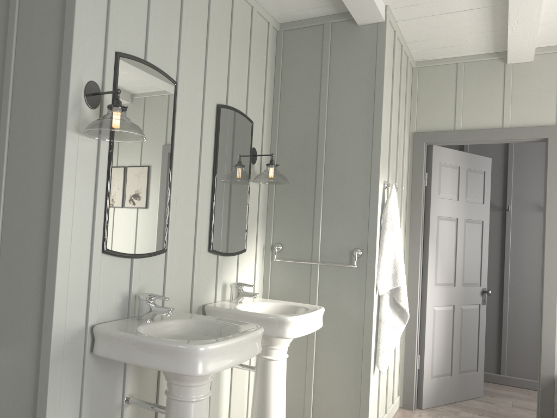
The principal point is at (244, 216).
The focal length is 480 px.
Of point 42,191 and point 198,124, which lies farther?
point 198,124

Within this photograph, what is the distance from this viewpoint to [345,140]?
311 cm

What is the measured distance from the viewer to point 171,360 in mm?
1705

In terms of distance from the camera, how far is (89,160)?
1.90 meters

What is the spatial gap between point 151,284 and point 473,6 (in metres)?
2.57

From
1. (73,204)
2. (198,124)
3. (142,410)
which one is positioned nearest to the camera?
(73,204)

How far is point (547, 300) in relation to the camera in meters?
3.38

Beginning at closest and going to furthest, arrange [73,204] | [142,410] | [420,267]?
1. [73,204]
2. [142,410]
3. [420,267]

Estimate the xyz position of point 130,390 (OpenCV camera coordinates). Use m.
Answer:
(-0.51, 0.77, 2.13)

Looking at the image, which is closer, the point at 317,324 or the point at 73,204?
the point at 73,204

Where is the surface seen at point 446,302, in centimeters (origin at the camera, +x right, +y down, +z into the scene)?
(166, 71, 394)

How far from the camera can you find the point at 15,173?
1.92 metres

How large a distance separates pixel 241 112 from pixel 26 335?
174cm

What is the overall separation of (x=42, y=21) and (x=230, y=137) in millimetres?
1205

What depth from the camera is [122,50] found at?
204cm

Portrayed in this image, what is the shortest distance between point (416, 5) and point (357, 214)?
1.36m

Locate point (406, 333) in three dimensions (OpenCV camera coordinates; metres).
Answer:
(1.28, 0.93, 3.81)

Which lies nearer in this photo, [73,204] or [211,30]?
[73,204]

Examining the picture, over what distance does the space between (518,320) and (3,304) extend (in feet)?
14.8

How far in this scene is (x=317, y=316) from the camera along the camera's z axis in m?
2.63

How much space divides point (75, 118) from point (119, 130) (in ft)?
0.73

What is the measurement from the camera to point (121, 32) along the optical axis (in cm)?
203

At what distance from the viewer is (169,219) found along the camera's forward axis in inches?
92.3
